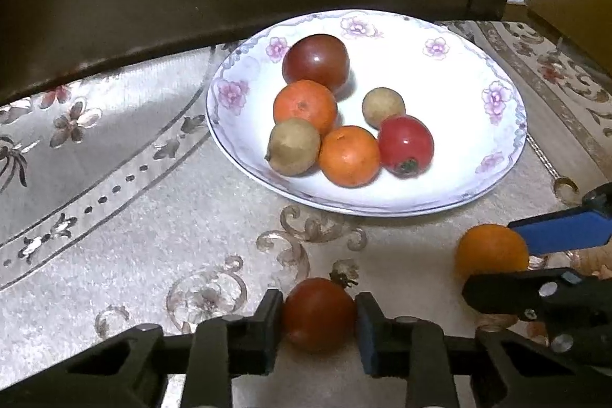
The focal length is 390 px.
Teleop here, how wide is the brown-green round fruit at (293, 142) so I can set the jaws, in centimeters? Approximately 2.4 cm.
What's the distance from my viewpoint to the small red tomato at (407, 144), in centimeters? Approximately 18.6 cm.
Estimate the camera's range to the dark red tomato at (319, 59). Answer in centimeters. Approximately 21.1 cm.
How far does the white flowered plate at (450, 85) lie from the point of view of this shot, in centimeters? Approximately 24.1 cm.
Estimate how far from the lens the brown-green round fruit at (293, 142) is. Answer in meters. Approximately 0.179 m.
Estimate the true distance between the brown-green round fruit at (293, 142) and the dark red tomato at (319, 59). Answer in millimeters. Approximately 64 mm.
